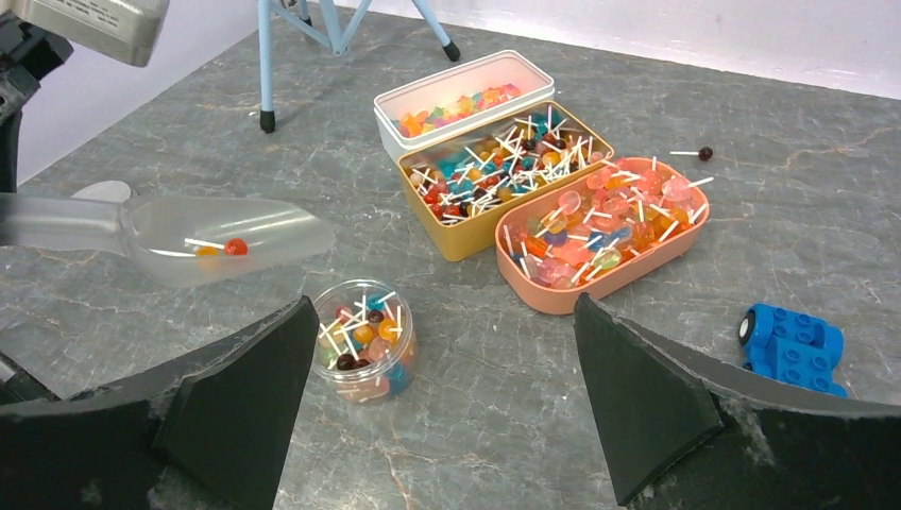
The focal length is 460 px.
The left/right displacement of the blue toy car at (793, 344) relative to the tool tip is 24.4 cm to the right.
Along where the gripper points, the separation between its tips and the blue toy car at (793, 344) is 7.3 cm.
